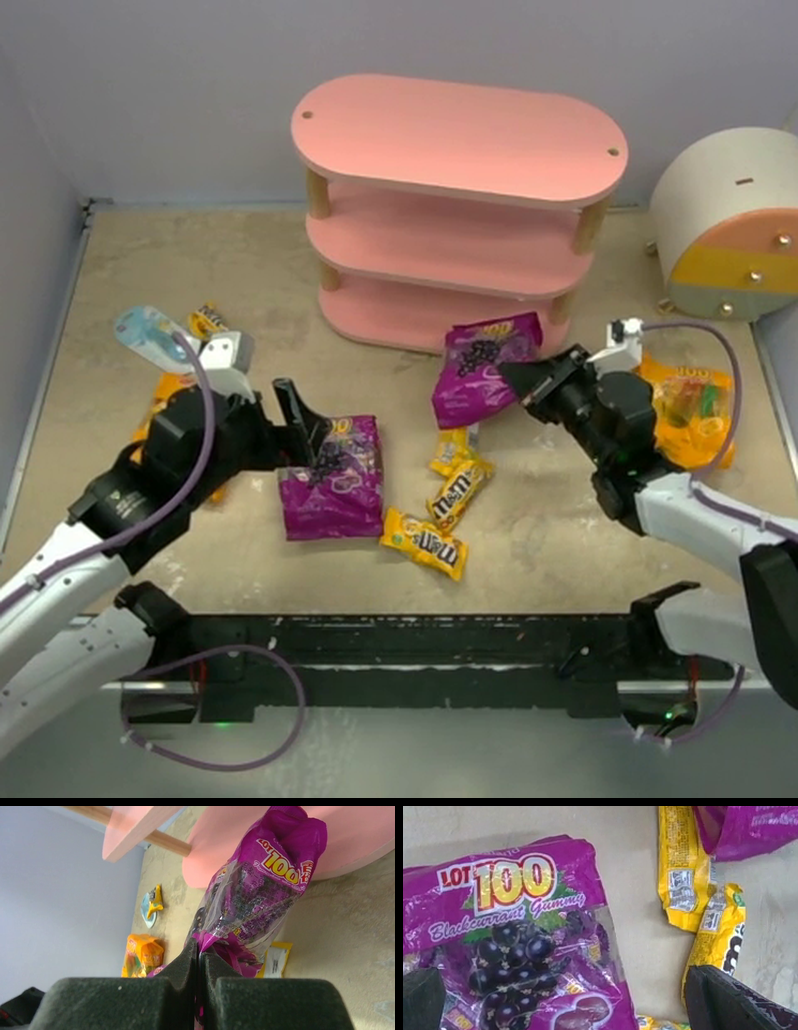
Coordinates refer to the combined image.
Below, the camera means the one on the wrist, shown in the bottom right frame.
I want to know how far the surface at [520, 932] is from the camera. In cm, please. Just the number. 25.9
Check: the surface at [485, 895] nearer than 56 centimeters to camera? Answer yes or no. Yes.
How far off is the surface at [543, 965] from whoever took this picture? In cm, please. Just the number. 26.4
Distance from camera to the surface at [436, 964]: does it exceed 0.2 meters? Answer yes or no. Yes.
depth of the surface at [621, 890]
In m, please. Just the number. 0.368
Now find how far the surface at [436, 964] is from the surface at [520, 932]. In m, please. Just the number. 0.048
